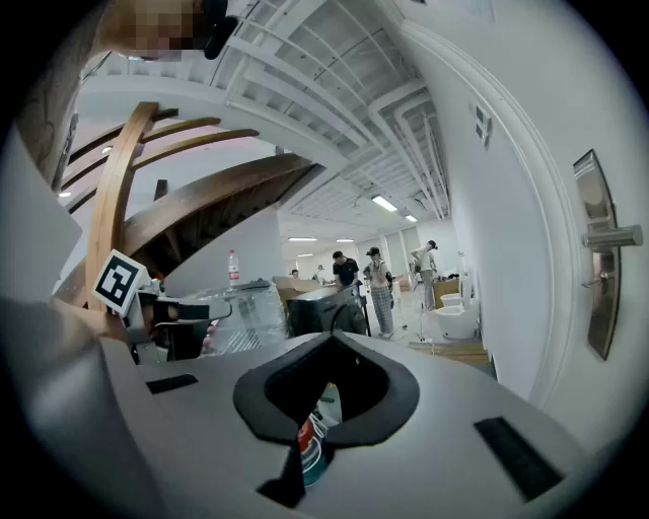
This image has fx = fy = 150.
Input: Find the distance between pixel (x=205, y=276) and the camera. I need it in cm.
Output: It's about 166.2 centimetres away.
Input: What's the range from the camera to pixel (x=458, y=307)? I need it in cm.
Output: 179.1 centimetres or so.
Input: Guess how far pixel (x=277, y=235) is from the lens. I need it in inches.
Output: 102.9 inches.
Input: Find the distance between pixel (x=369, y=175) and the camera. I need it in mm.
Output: Depth: 2205 millimetres.
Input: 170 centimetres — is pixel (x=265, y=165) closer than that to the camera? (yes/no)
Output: Yes.
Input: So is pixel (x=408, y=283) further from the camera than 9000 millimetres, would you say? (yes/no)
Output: No.
